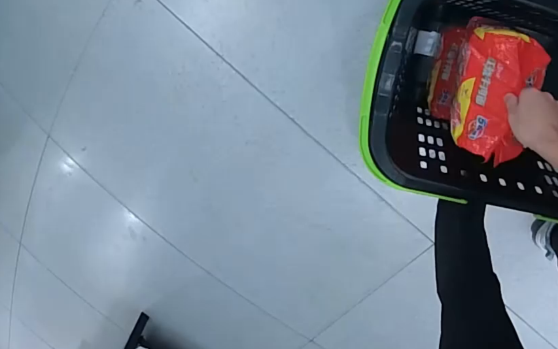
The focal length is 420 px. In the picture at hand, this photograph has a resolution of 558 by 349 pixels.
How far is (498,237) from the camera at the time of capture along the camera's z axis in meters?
1.339

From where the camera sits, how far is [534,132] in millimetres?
423

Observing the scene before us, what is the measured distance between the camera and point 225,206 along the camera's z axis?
1.297m

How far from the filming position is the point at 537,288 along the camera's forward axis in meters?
1.131

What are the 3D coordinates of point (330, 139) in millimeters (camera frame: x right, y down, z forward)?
(137, -93, 1127)

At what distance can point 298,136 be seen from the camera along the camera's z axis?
45.17 inches

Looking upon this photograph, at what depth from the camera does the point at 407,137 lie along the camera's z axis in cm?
78.5

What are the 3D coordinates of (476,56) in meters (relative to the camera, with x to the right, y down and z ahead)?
(0.282, -0.186, 0.562)

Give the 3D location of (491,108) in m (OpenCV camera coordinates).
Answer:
(0.306, -0.106, 0.555)

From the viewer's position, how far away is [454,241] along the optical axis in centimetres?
74.2

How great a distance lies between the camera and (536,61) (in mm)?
495

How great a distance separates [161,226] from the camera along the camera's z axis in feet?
4.636
